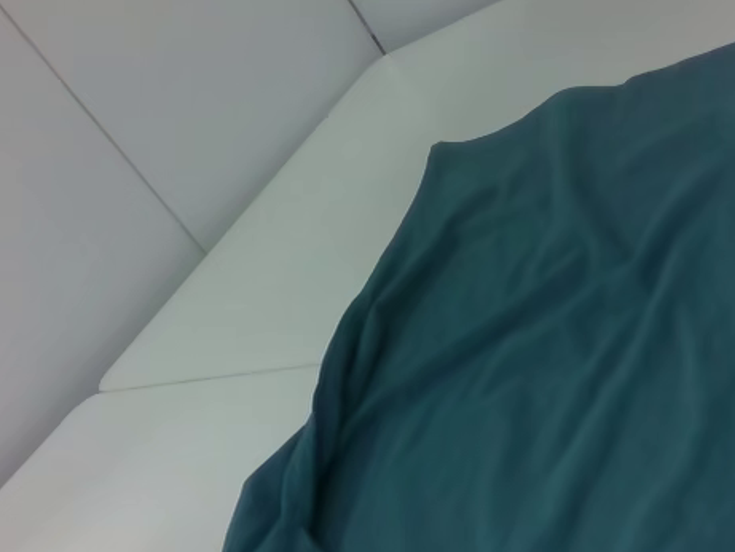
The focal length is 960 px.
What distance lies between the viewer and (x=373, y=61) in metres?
1.271

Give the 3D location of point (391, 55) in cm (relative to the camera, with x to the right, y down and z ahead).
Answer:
(3.0, -28.1, 124.3)

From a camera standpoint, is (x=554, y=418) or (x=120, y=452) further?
(x=120, y=452)

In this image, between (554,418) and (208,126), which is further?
(208,126)

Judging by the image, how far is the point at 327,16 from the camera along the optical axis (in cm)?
123.1

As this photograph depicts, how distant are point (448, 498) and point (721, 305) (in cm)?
15.7

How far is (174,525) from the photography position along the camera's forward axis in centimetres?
62.0

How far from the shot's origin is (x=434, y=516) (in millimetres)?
461

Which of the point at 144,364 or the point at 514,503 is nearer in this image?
the point at 514,503

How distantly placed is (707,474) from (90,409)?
25.33 inches

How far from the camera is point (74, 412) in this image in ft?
2.980

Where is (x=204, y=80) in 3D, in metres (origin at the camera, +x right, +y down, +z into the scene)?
(-0.186, -0.223, 1.106)

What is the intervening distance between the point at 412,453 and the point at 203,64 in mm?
715

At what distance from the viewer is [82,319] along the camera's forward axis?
3.222 feet

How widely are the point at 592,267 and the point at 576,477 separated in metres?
0.162

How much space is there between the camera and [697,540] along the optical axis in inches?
14.18

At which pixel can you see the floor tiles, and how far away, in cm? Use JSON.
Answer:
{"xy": [59, 106], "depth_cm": 98.5}

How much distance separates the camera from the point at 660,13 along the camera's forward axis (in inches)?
31.29
